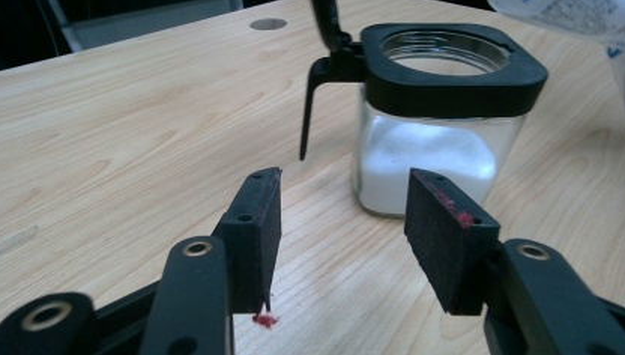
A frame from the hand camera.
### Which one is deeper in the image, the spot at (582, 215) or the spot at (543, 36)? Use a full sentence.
Out of the spot at (543, 36) and the spot at (582, 215), the one further from the camera is the spot at (543, 36).

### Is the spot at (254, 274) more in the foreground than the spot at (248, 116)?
Yes

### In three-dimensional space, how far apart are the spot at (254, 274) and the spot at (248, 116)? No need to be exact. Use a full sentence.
The distance of the spot at (254, 274) from the spot at (248, 116) is about 208 millimetres.

